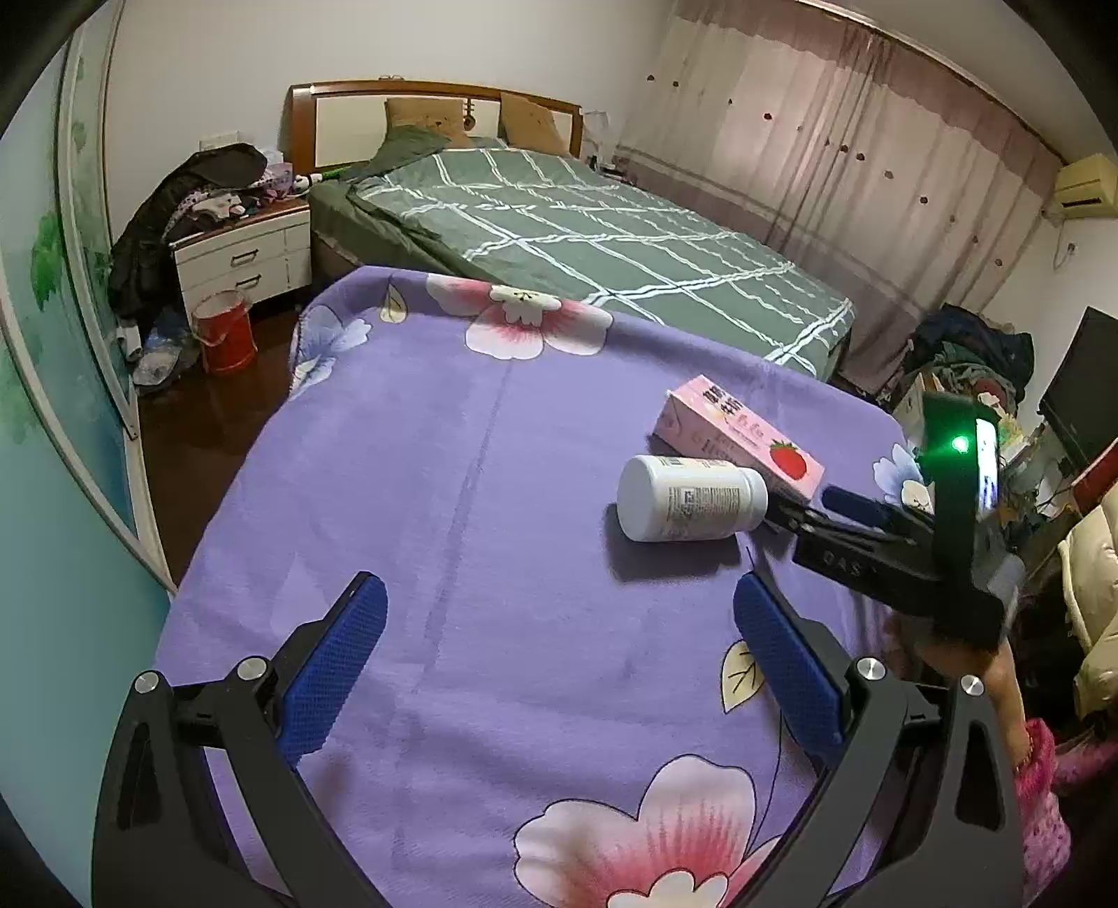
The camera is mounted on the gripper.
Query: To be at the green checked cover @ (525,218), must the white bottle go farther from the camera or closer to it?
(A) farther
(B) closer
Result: A
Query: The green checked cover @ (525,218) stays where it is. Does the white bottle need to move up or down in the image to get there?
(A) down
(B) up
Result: B
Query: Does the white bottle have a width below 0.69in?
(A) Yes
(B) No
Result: B
